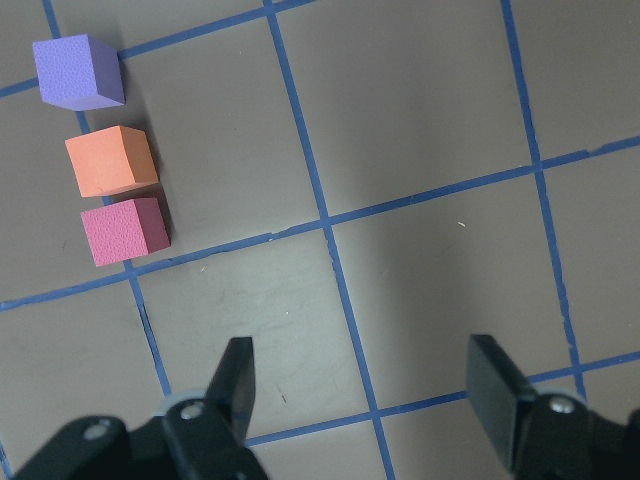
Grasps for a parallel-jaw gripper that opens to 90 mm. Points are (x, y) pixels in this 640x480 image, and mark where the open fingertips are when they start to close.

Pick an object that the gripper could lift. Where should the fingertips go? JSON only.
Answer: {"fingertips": [[115, 266], [144, 193]]}

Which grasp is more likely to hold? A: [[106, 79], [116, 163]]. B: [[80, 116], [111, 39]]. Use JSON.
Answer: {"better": "B", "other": "finger_hits_object"}

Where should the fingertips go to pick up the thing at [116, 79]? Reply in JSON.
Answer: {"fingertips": [[83, 32], [98, 115]]}

